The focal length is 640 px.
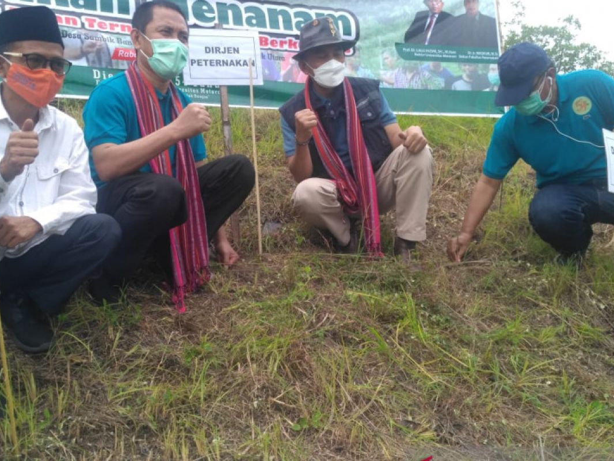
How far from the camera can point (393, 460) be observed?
2128 mm

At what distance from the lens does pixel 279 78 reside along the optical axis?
479cm

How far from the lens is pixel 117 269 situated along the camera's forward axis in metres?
2.72

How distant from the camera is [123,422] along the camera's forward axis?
85.6 inches

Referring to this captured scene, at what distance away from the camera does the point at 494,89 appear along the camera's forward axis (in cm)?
535

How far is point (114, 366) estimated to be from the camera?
2.47 m

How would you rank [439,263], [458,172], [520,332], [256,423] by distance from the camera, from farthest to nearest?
1. [458,172]
2. [439,263]
3. [520,332]
4. [256,423]

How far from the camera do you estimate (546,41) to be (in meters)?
14.7

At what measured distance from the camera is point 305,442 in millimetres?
2182

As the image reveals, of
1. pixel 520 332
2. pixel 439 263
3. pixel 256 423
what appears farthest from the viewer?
pixel 439 263

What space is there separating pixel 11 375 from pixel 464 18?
446 cm

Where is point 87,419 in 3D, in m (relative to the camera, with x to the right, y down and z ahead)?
(-0.75, 0.64, 2.17)

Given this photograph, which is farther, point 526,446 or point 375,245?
point 375,245

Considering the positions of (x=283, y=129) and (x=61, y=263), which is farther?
(x=283, y=129)

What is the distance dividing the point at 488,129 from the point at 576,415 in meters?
3.35

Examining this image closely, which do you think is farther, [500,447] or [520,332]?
[520,332]

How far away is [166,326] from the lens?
107 inches

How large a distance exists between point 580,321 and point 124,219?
2179mm

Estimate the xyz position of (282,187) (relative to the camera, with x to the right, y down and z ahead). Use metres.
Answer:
(-0.17, -0.29, 4.27)

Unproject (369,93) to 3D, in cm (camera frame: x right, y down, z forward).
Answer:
(34, -74, 347)

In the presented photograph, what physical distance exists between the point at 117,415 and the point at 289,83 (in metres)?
3.19

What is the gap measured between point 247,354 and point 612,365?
5.29ft

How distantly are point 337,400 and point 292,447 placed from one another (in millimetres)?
297
